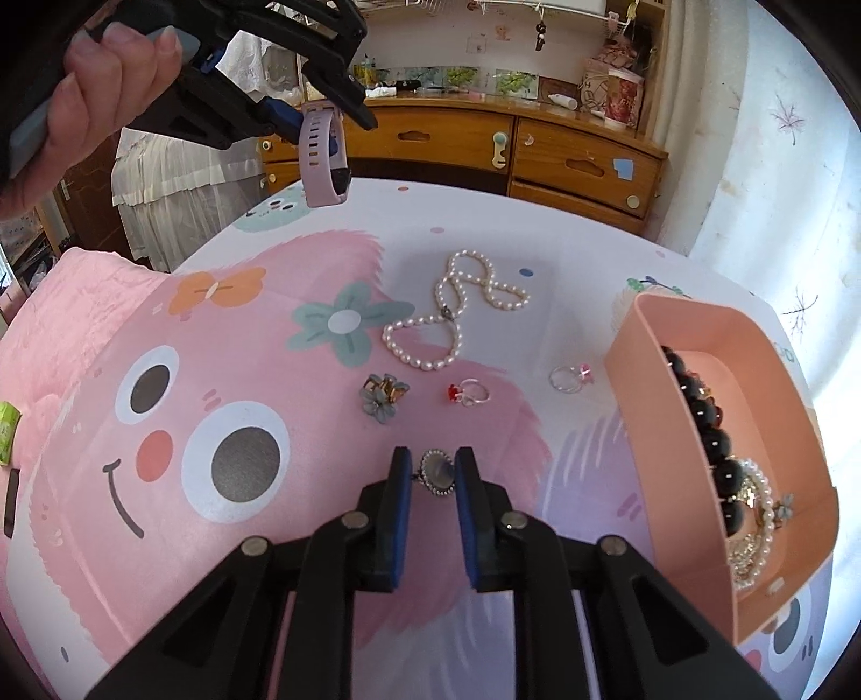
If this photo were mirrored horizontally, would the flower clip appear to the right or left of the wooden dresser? right
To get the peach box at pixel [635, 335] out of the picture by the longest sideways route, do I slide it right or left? left
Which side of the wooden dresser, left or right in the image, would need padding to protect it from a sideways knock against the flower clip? left
